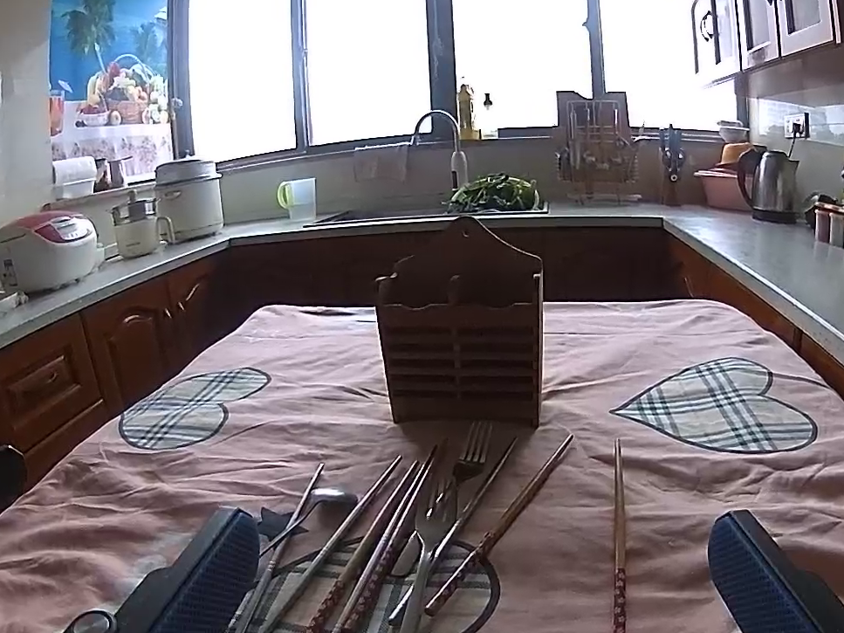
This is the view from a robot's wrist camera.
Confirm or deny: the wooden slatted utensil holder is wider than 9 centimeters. Yes
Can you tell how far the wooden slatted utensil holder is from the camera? 46.1 centimeters
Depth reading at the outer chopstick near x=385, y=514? 36.8 centimeters
